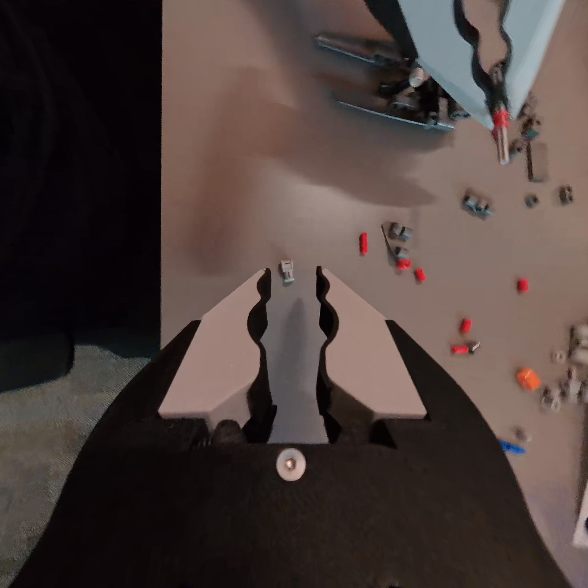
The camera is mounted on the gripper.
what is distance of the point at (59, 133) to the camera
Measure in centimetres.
20.2 cm
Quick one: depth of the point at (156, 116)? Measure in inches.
11.3 in
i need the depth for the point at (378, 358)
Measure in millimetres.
78 mm
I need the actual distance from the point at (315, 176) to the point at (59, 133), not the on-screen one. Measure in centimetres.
21.3 cm
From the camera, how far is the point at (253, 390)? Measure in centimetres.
6.9 cm
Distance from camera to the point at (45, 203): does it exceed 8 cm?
Yes
